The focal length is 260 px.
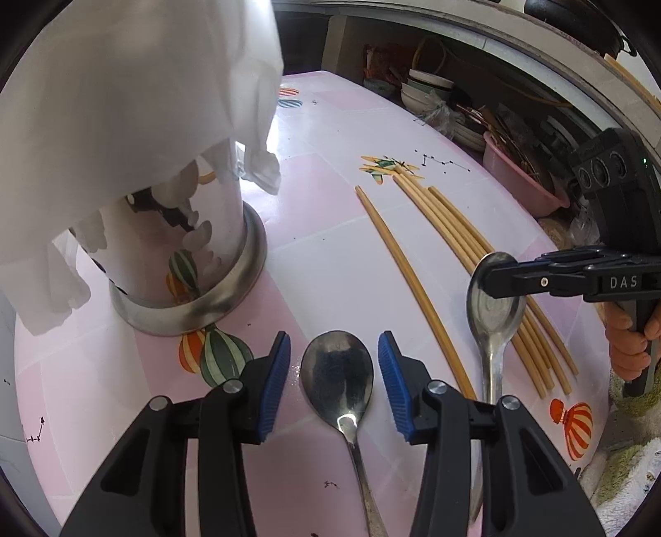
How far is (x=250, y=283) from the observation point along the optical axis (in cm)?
14.7

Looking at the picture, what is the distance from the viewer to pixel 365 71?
2.475ft

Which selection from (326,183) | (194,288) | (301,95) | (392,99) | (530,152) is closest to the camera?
(194,288)

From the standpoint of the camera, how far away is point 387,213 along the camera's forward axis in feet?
0.661

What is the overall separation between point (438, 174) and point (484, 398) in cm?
23.1

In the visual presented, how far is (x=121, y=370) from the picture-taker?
0.101 meters

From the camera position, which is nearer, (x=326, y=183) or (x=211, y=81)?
(x=211, y=81)

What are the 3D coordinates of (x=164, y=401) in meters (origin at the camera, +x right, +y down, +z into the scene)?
(-0.056, 0.044, 0.063)

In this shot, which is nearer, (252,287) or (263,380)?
(263,380)

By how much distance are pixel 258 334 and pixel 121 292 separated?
91 mm

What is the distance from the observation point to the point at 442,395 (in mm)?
70

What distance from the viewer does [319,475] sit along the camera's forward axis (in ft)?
0.308

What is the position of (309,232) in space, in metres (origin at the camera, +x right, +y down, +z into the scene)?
(-0.014, -0.025, 0.177)

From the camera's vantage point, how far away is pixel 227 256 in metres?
0.132

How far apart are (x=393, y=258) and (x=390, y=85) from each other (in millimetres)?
823

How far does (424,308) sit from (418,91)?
74.3 cm

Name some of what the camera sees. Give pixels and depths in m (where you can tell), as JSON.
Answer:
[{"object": "chopsticks", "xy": [455, 248], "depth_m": 0.188}, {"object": "steel holder", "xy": [182, 264], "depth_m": 0.106}, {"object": "pink table", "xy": [331, 231], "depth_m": 0.180}, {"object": "white plastic bag", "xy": [124, 103]}]

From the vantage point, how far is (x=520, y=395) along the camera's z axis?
0.417ft
